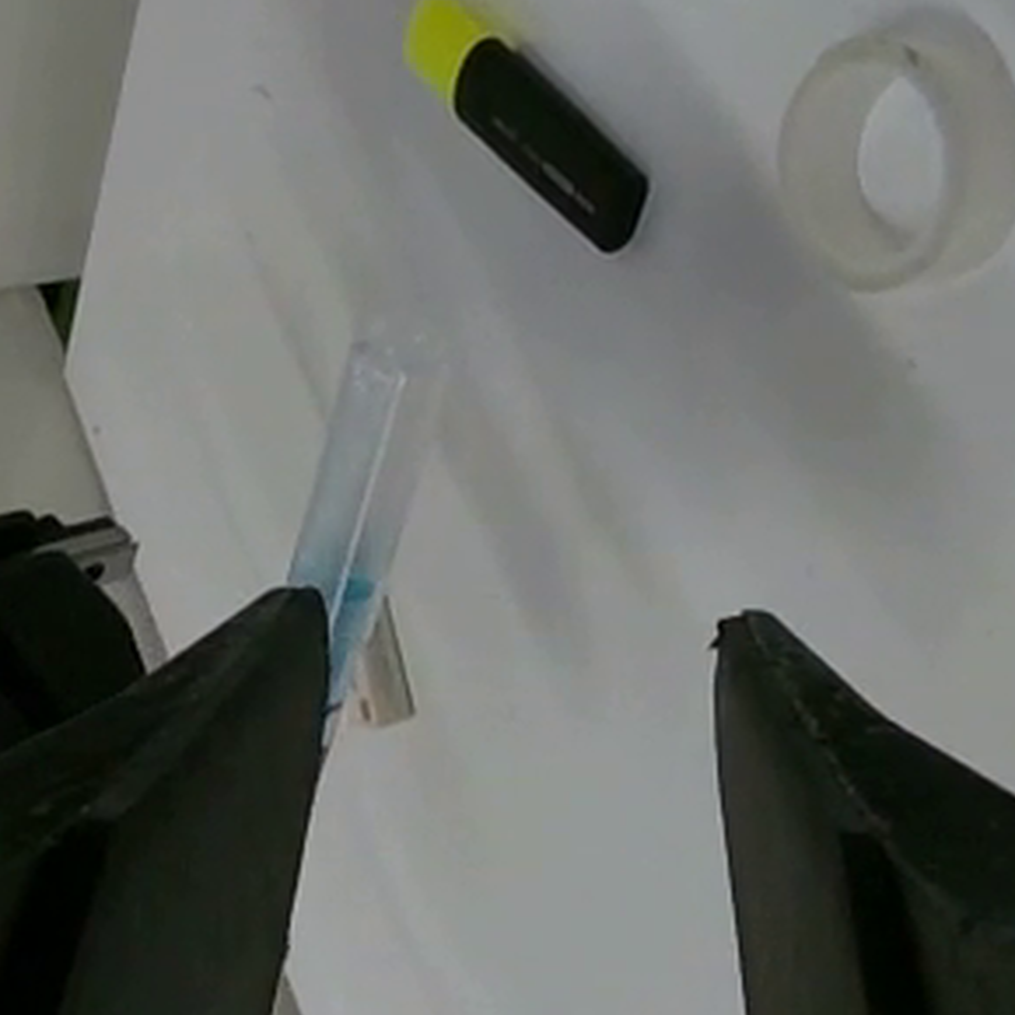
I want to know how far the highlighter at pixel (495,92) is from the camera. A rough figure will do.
around 38 centimeters

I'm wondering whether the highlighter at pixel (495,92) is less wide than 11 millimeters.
no

